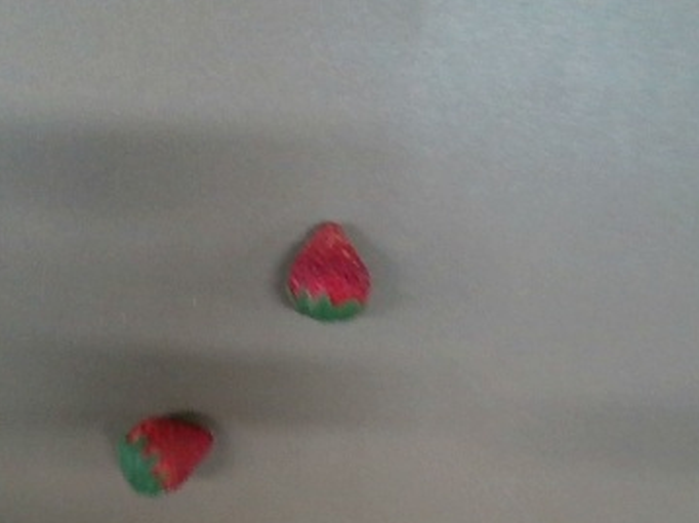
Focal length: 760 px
The real width of the small red strawberry at [328, 281] is roughly 3.0cm.
The camera is separated from the small red strawberry at [328, 281] by 27.8cm.
